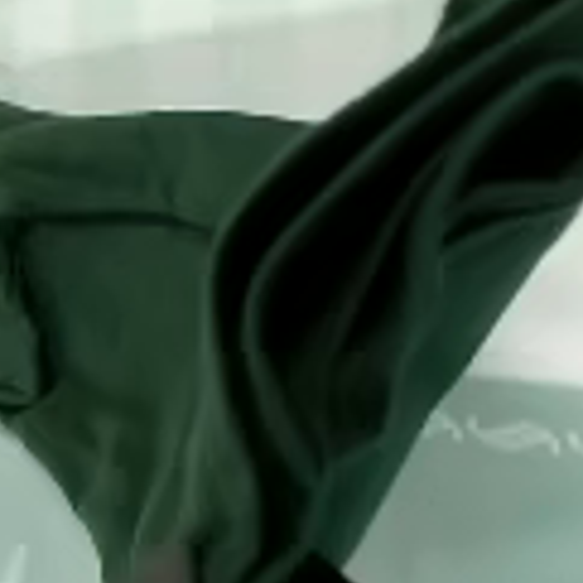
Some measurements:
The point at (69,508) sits 19.8 in from the camera.
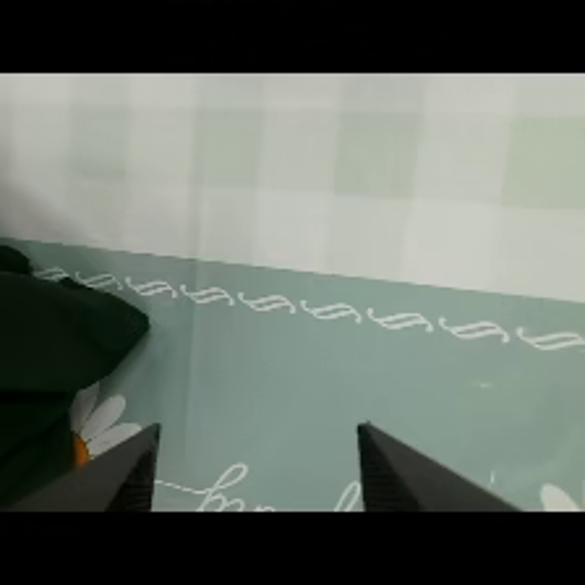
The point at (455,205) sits 11.4 in from the camera.
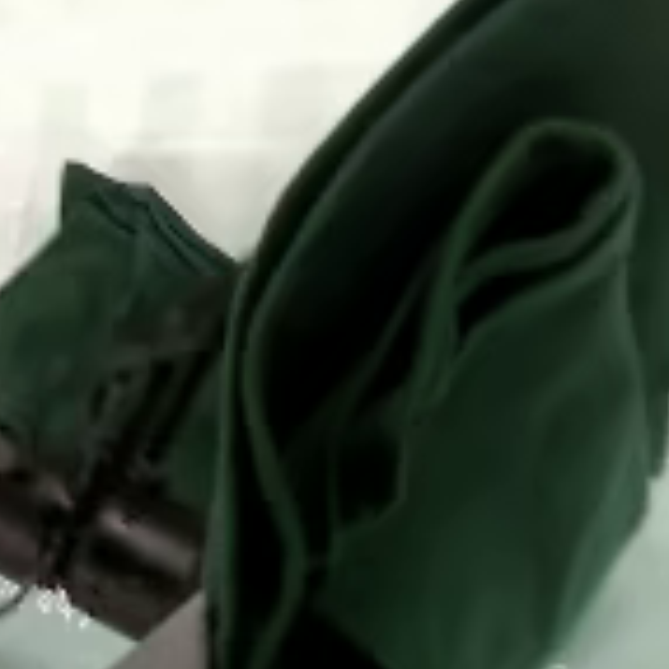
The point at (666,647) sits 17.2 in from the camera.
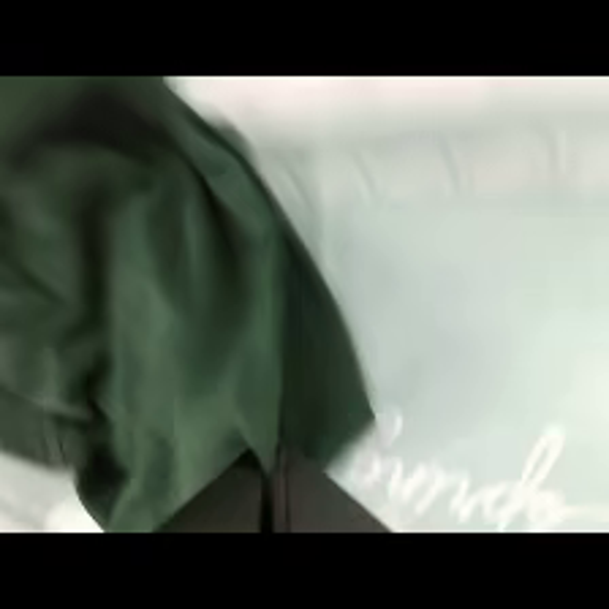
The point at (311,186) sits 11.2 in from the camera.
